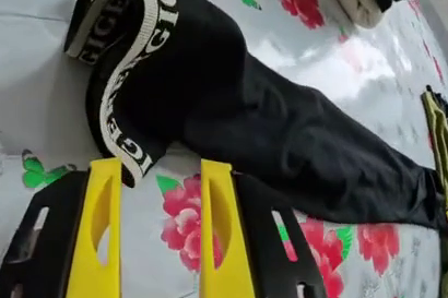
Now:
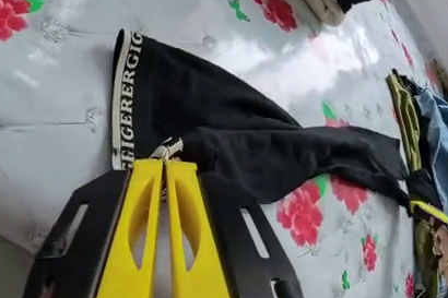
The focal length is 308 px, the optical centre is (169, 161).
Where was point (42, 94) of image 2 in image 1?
out of view
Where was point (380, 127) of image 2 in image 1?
[414, 152]
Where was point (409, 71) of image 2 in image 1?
[441, 89]
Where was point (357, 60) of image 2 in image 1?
[391, 70]
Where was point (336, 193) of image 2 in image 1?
[362, 250]
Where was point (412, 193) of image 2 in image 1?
[442, 234]
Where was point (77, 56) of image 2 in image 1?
out of view
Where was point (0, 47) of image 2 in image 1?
out of view
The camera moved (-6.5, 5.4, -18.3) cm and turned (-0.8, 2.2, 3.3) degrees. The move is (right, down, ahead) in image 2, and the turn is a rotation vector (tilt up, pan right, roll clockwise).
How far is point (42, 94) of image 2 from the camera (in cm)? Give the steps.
In image 1: out of view, so can't triangulate
Depth by eye ~ 36.0 cm
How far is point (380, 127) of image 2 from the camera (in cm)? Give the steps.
In image 1: (414, 152)
Lens distortion: too large to triangulate
Depth by eye ~ 93.4 cm
